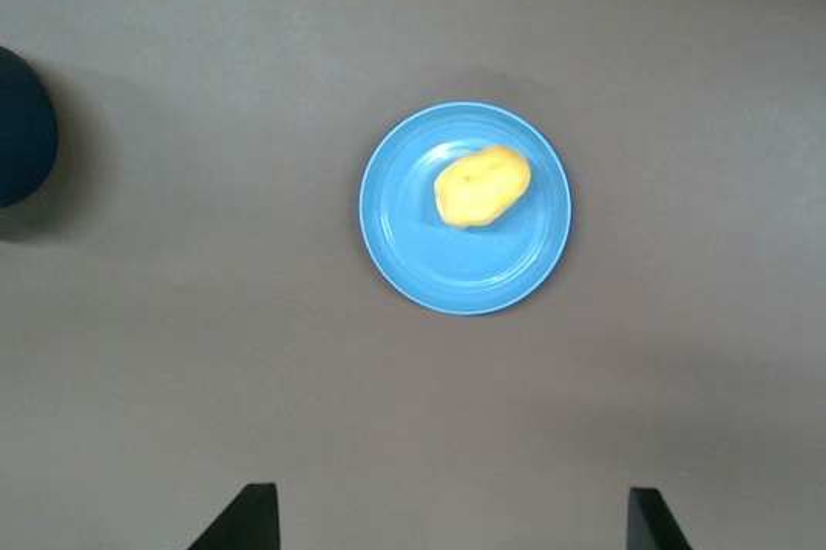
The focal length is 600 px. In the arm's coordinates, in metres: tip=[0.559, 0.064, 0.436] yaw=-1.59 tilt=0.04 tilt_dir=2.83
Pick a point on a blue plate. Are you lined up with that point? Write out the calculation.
Blue plate: pixel (474, 269)
Going straight down, the gripper lands at: (487, 277)
Error right in the image ≈ -0.013 m
Error up in the image ≈ 0.008 m
Image right, in the arm's axes = (cos(yaw), sin(yaw)) = (cos(-1.59), sin(-1.59)) = (-0.019, -1.000)
Image up, in the arm's axes = (-sin(yaw), cos(yaw)) = (1.000, -0.019)
Move = error right × image right + error up × image up = -0.013 × (-0.019, -1.000) + 0.008 × (1.000, -0.019) = (0.008, 0.013) m
Target = tip + move = (0.559, 0.064) + (0.008, 0.013) = (0.567, 0.077) m
Distance to move = √(0.008² + 0.013²) = 0.015 m
Lined up (within 0.02 m)? 0.015 < 0.02, so yes
